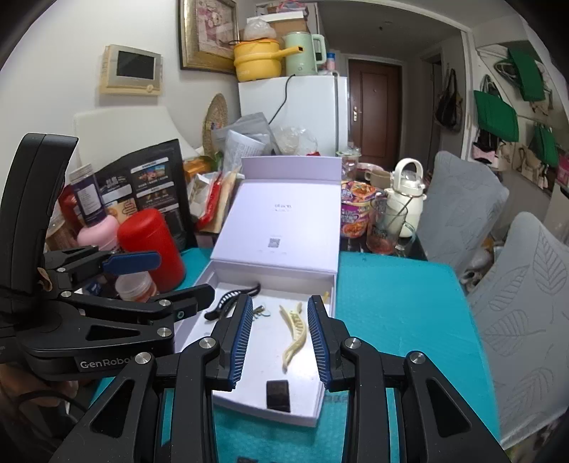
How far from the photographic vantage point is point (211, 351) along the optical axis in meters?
0.070

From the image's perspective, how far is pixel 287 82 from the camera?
0.781 m

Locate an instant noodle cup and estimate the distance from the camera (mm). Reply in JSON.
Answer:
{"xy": [354, 210], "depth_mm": 466}

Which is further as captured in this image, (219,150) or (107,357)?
(219,150)

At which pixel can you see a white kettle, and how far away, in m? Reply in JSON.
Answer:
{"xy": [405, 194], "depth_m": 0.440}

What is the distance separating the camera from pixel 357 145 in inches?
132.94

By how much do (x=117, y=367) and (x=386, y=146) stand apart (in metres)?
4.106

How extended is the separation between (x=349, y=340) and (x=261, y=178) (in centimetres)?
45.9

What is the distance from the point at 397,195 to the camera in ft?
1.502

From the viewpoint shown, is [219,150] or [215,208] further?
[219,150]

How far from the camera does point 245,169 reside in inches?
18.98

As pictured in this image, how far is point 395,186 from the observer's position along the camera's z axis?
0.451 metres

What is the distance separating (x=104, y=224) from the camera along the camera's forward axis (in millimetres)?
323

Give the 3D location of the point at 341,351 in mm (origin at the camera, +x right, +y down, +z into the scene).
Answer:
(23, 41, 73)

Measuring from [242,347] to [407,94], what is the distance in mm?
3861

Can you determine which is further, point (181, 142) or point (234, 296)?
point (181, 142)

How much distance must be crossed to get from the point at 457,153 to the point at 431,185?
4.006ft

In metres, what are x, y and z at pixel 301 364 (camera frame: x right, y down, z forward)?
(0.030, 0.167, 0.268)

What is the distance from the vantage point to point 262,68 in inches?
29.51
